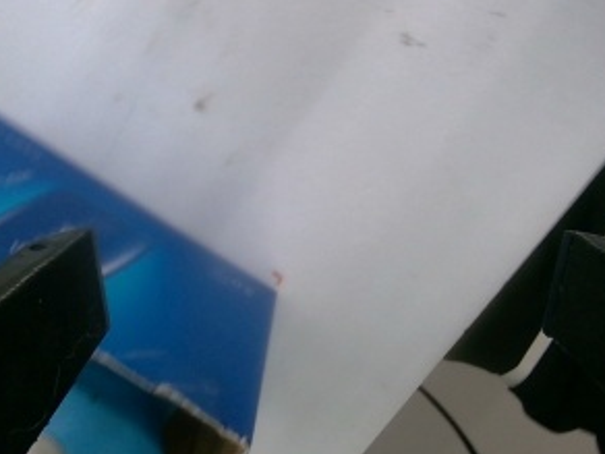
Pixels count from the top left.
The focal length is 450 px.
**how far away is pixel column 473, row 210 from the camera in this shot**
Around 329 millimetres.

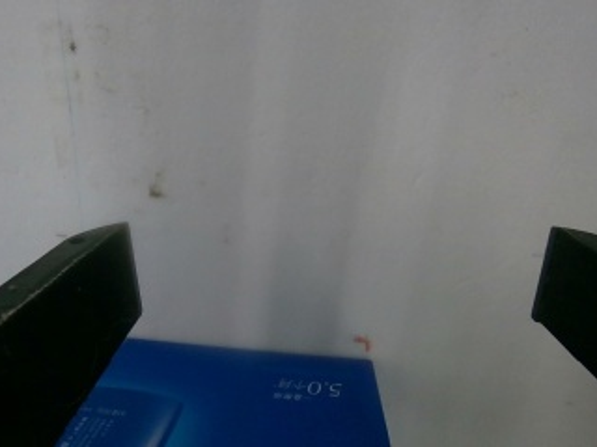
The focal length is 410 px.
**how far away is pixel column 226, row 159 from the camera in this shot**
Around 198 millimetres.

